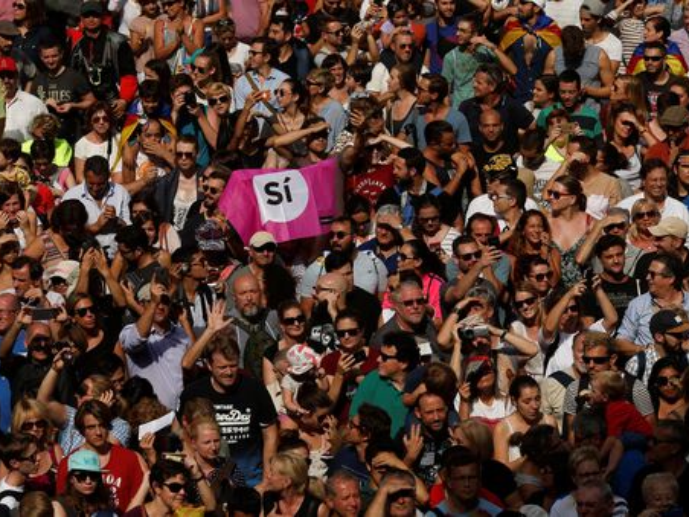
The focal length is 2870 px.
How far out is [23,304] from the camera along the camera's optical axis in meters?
20.2

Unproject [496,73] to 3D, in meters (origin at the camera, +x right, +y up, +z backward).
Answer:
(1.23, 1.50, -23.39)

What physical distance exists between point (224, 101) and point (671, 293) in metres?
4.88

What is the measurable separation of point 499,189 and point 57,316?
3706 millimetres

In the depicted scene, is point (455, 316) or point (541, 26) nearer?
point (455, 316)

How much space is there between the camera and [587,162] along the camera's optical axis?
21836mm

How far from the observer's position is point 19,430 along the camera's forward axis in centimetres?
1799

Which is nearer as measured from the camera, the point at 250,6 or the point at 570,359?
the point at 570,359

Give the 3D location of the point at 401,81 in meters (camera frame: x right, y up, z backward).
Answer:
(0.47, 1.44, -23.48)

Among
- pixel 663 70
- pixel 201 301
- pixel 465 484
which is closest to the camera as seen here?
pixel 465 484

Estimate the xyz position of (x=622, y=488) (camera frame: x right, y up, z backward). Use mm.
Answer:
(1670, -1382, -17271)

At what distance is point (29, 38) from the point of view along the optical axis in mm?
24970

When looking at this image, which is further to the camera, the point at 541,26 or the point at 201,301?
the point at 541,26

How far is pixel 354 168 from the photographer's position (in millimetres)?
22112

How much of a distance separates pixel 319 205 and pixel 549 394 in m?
3.60

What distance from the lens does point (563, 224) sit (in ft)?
69.2

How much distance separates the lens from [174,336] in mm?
19582

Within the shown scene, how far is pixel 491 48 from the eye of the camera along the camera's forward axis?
24.3 m

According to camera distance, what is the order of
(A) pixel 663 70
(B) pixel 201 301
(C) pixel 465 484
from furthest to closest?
(A) pixel 663 70 > (B) pixel 201 301 > (C) pixel 465 484

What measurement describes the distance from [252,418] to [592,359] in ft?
7.30

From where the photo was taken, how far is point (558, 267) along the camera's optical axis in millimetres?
20535

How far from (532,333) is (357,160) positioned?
9.94 feet

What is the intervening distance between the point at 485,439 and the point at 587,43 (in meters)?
7.84
